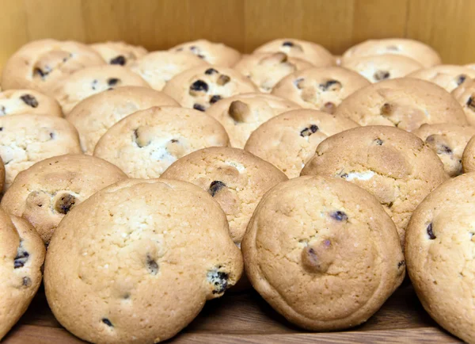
grip width for the round cookie at (322, 252) (centimetres) = 6
the round cookie at (322, 252) depth estimate (centimetres) = 31
